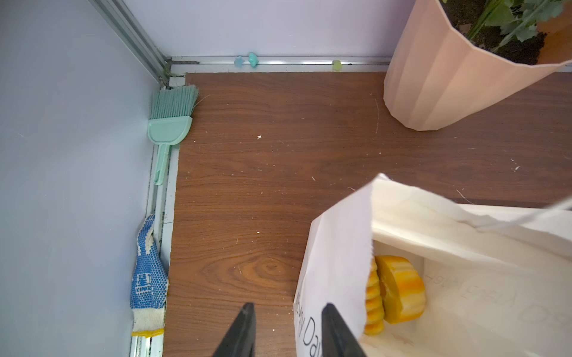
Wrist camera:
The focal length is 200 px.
Tool tip moves 140 millimeters along its heading. Still short of the ridged loaf at 373,302 afterwards?
Answer:
No.
Tell me the sideways offset of the blue glove at 148,278 relative to the end effector.
Answer:
254 millimeters to the left.
To get my fingers lined up with the ridged loaf at 373,302, which way and how far do I move sideways?
Answer:
119 millimeters to the right.
Distance from the jaw tips to the blue glove at 148,278 along the approach axis?
Answer:
~197 millimeters.
how far left-right is the mint brush at 170,124 relative to the hand
Answer:
243 millimeters to the left.
How far does the TCP still need to travel forward to reach the level of the mint brush at 170,124?
Answer:
~372 millimeters.
